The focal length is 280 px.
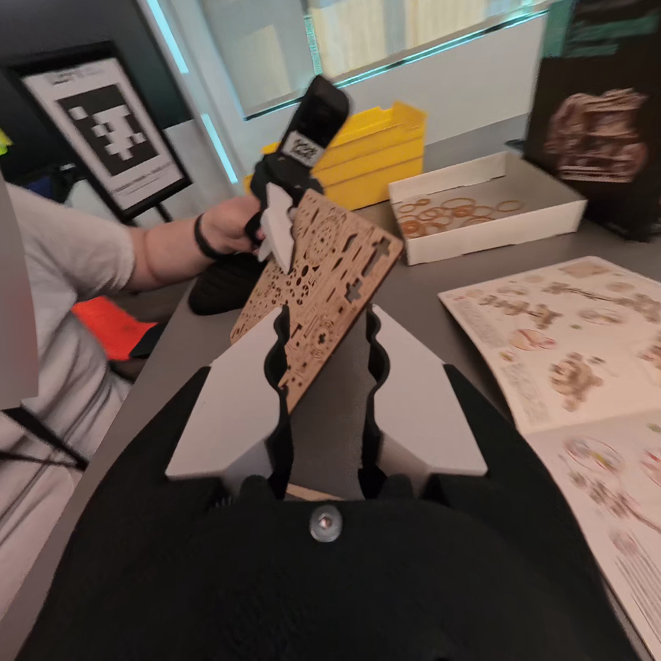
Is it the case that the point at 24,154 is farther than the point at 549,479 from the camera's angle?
Yes

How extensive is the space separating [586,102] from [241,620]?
425 mm

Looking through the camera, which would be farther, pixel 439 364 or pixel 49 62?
pixel 49 62

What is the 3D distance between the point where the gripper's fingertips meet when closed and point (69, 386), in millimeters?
341

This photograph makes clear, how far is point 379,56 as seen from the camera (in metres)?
2.14

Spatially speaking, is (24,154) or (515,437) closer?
(515,437)

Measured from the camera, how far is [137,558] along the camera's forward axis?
49 mm

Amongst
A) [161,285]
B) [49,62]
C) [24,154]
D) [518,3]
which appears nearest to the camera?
[161,285]

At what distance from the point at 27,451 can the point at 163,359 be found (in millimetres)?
136

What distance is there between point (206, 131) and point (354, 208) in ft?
7.24

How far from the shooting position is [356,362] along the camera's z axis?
249 millimetres

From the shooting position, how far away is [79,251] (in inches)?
14.46

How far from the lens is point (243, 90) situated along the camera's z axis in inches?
87.55

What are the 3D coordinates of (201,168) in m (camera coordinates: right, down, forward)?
(-1.088, -1.366, 2.333)

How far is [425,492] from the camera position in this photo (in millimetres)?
65

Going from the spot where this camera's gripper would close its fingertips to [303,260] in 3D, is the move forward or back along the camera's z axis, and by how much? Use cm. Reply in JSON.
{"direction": "forward", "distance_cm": 7.7}

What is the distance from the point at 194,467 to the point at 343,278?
5.52 inches

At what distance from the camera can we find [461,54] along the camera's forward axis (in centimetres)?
209.3

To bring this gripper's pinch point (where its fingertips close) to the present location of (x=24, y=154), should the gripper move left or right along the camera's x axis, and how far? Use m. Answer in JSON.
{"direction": "left", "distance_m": 1.224}

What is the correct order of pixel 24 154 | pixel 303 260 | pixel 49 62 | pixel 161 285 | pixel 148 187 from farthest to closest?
pixel 24 154 > pixel 148 187 > pixel 49 62 > pixel 161 285 > pixel 303 260

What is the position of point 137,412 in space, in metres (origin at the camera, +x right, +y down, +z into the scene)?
(-0.194, 0.083, 0.279)

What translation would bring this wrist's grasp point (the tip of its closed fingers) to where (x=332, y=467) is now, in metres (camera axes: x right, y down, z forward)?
(0.003, 0.108, 0.038)

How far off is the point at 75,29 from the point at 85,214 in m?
1.11

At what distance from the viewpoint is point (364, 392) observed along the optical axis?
0.738 ft

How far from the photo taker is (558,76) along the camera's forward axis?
283mm

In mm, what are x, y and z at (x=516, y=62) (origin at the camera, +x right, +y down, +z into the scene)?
(1434, -2064, 2133)

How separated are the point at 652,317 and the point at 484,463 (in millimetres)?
219
